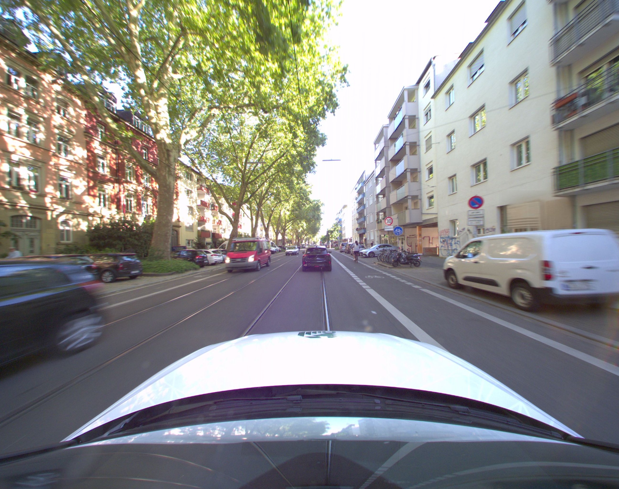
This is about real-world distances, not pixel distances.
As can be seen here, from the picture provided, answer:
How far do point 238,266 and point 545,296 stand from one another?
42.8 feet

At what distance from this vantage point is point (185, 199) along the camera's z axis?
3715 cm

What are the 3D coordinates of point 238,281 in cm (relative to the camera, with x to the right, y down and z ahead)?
(-327, 164, 1007)

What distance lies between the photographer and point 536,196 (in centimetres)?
1130

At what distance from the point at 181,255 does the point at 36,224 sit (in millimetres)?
10629

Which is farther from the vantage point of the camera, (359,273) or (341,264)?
(341,264)

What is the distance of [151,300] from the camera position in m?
6.98

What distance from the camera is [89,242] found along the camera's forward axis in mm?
21495

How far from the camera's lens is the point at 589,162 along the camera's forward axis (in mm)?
8556

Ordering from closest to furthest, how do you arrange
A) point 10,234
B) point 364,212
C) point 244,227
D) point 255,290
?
point 255,290, point 10,234, point 364,212, point 244,227

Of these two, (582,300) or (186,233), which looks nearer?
(582,300)

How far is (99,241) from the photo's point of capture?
68.0ft

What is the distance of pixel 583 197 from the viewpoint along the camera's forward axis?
942 centimetres

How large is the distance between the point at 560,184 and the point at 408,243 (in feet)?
64.8

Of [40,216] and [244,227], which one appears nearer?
[40,216]

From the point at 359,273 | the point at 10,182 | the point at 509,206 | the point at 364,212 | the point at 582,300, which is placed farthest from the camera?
the point at 364,212

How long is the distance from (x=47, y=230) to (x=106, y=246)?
575cm

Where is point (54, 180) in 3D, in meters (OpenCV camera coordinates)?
(-20.93, -5.00, 18.71)

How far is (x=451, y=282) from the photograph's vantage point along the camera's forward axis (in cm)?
815

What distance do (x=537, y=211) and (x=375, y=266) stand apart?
29.8ft

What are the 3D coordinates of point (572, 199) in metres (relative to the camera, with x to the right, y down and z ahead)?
(10.90, -1.84, 9.77)

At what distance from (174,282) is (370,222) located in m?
41.3

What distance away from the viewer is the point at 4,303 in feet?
8.82
